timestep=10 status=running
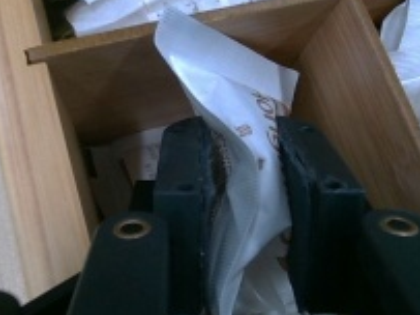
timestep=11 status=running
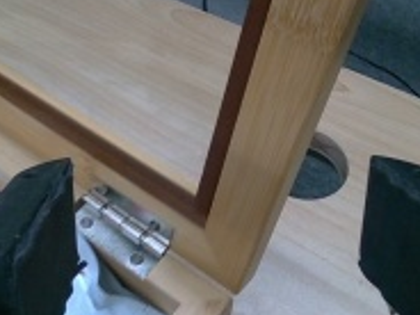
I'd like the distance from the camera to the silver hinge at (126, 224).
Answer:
The silver hinge at (126, 224) has a depth from the camera of 174 mm.
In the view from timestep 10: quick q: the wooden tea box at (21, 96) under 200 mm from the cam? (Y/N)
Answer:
Y
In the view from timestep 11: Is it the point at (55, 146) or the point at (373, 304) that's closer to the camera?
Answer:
Depth-wise, of the point at (55, 146) and the point at (373, 304), the nearer is the point at (55, 146).
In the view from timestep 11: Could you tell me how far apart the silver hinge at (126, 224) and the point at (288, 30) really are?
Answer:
The actual distance between the silver hinge at (126, 224) and the point at (288, 30) is close to 93 mm.
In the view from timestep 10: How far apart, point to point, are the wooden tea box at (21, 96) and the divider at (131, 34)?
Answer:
The actual distance between the wooden tea box at (21, 96) and the divider at (131, 34) is close to 24 mm.
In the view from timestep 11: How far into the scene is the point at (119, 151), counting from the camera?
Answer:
The point at (119, 151) lies at roughly 176 mm from the camera.
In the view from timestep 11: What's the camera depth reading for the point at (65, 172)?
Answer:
Relative to the camera, the point at (65, 172) sits at a depth of 90 mm.
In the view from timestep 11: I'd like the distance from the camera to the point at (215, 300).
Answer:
From the lens, the point at (215, 300) is about 159 mm away.
